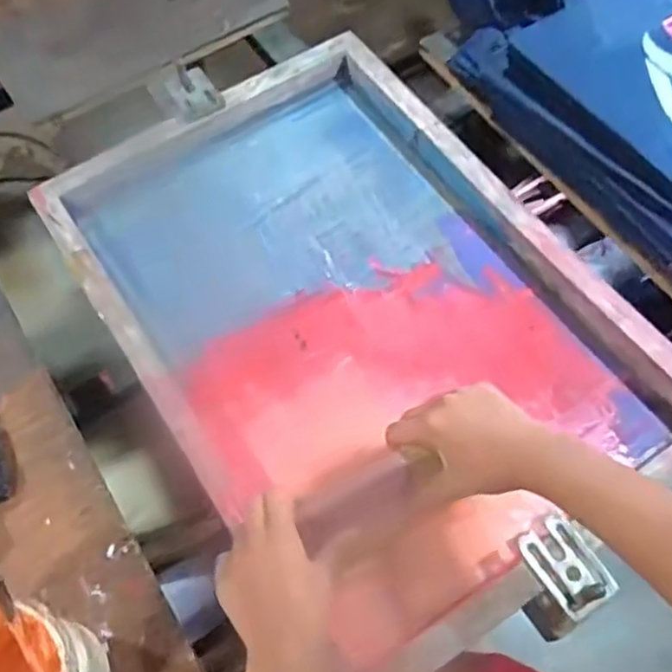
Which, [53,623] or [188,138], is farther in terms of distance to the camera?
[188,138]

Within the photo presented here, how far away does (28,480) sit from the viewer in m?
0.629

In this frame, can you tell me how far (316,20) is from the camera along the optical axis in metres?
2.138

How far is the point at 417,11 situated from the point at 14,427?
1.888 metres

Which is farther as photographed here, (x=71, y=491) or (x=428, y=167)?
(x=428, y=167)

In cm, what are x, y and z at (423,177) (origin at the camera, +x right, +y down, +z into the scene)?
(10.5, -19.2, 80.2)

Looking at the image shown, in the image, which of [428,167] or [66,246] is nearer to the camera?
[66,246]

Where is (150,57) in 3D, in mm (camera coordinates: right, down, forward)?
(-254, -378, 898)

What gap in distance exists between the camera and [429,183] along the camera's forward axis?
0.798 meters

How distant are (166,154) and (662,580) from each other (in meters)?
0.671

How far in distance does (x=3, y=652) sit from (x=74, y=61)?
753mm

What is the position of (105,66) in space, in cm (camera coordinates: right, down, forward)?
(-31.5, -36.6, 89.5)

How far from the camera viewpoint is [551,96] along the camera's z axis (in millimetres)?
785

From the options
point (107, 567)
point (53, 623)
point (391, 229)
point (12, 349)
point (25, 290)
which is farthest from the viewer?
point (25, 290)

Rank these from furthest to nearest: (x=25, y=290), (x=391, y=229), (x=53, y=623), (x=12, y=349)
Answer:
(x=25, y=290)
(x=391, y=229)
(x=12, y=349)
(x=53, y=623)

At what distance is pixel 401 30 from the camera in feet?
6.995

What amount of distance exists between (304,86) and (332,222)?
203mm

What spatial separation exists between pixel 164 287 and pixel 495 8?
55.4 centimetres

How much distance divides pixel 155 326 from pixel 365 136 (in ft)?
1.180

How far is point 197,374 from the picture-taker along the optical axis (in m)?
0.654

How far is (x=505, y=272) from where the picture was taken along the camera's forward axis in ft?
2.390

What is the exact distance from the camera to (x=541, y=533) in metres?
0.561

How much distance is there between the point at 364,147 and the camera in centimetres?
82.2
